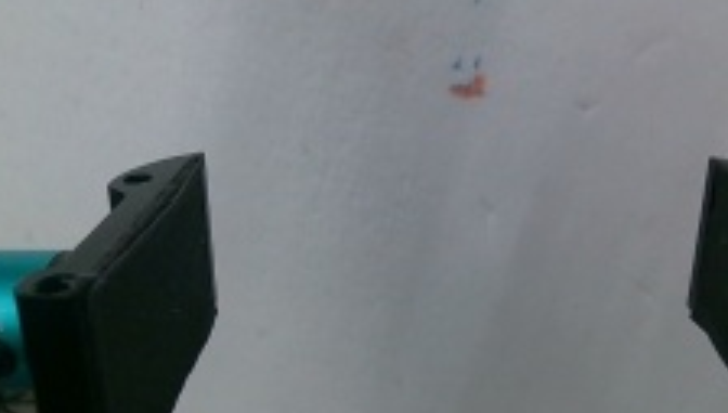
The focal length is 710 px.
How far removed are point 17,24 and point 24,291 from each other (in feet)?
0.55

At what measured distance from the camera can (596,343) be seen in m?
0.18

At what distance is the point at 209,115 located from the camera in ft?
0.65

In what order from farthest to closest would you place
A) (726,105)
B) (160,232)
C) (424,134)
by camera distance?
(424,134) → (726,105) → (160,232)

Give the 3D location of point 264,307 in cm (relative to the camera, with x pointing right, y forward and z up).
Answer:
(-2.9, 20.8, -2.9)

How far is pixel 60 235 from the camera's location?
0.22 metres

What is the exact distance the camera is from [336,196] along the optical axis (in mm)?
193

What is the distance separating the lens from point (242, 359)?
0.705 ft

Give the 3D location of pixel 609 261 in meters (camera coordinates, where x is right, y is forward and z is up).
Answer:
(0.062, 0.176, -0.014)

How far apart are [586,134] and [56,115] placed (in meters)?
0.15

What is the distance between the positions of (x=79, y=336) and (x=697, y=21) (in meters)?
0.15

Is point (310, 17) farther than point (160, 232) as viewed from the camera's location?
Yes

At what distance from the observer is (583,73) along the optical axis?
6.57 inches

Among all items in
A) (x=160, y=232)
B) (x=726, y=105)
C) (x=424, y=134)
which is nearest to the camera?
(x=160, y=232)

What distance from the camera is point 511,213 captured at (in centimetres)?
18.0

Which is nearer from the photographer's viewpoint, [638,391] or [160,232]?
[160,232]

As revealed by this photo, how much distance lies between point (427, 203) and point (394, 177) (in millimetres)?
11

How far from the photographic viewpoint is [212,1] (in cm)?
18.9

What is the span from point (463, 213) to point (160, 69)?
93 mm

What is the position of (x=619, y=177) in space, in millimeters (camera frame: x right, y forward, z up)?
(63, 171, 7)

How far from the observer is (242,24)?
0.618ft

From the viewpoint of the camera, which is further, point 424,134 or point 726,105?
point 424,134
